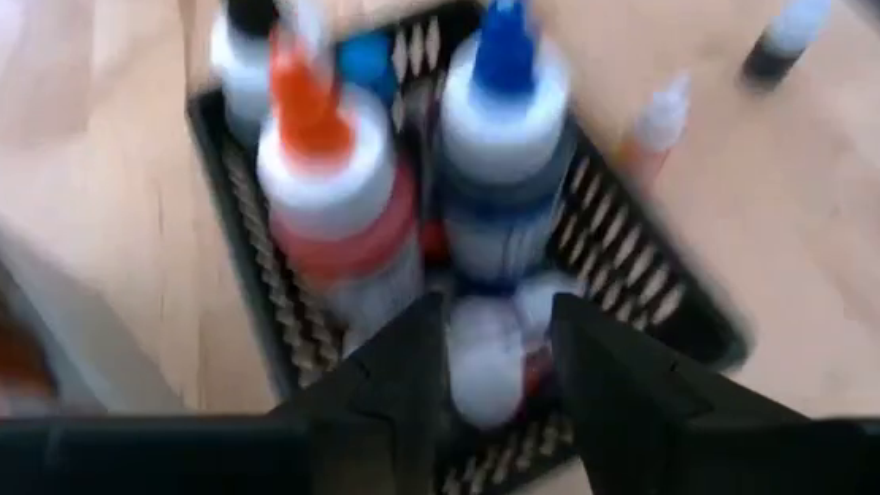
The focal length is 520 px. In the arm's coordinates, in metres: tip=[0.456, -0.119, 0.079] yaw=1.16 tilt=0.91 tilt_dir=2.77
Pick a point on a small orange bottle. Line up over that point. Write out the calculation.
Small orange bottle: at (657, 124)
Going straight down, the gripper lands at: (498, 382)
Offset right in the picture ≈ 0.061 m
Offset up in the picture ≈ 0.086 m
Picture right, in the arm's axes = (cos(yaw), sin(yaw)) = (cos(1.16), sin(1.16)) = (0.399, 0.917)
Picture up, in the arm's axes = (-sin(yaw), cos(yaw)) = (-0.917, 0.399)
Move = offset right * picture right + offset up * picture up = 0.061 * (0.399, 0.917) + 0.086 * (-0.917, 0.399) = (-0.055, 0.090) m
New position = tip + move = (0.456, -0.119) + (-0.055, 0.090) = (0.401, -0.029) m
Distance to move = sqrt((-0.055)^2 + 0.090^2) = 0.105 m
Already lined up (within 0.02 m)? 0.105 >= 0.02, so no
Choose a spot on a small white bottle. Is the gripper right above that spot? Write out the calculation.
Small white bottle: at (474, 392)
Going straight down, the gripper lands at: (498, 382)
Offset right in the picture ≈ -0.007 m
Offset up in the picture ≈ -0.002 m
Picture right, in the arm's axes = (cos(yaw), sin(yaw)) = (cos(1.16), sin(1.16)) = (0.399, 0.917)
Picture up, in the arm's axes = (-sin(yaw), cos(yaw)) = (-0.917, 0.399)
Move = offset right * picture right + offset up * picture up = -0.007 * (0.399, 0.917) + (-0.002) * (-0.917, 0.399) = (-0.001, -0.007) m
New position = tip + move = (0.456, -0.119) + (-0.001, -0.007) = (0.455, -0.126) m
Distance to move = sqrt((-0.001)^2 + (-0.007)^2) = 0.007 m
Lined up (within 0.02 m)? 0.007 < 0.02, so yes
